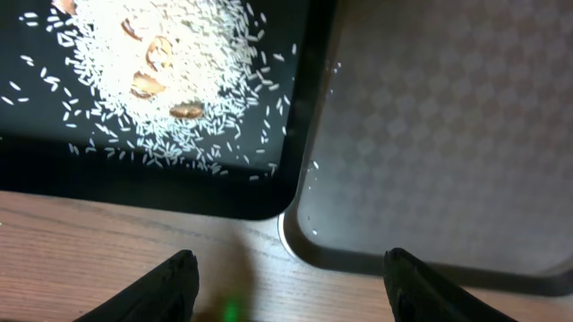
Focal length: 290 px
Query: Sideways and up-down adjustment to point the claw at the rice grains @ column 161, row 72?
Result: Left 7.9 cm / up 4.3 cm.
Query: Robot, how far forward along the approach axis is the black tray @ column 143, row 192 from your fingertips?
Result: Approximately 8.7 cm.
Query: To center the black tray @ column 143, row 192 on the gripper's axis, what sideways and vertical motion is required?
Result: Left 9.3 cm / down 2.8 cm.
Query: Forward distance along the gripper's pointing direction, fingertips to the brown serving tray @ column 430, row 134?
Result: Approximately 12.7 cm.
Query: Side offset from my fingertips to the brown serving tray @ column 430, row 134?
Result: Right 10.3 cm.
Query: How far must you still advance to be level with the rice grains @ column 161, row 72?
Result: Approximately 11.6 cm.
